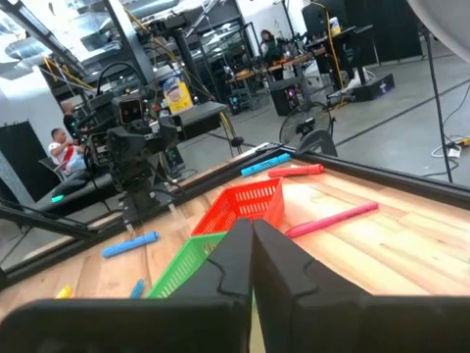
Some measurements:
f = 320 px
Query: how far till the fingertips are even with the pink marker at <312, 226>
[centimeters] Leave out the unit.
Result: 31
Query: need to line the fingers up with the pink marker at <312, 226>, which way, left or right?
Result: right
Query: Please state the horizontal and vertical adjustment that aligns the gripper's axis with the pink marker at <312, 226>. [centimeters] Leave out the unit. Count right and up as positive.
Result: (12, -17)
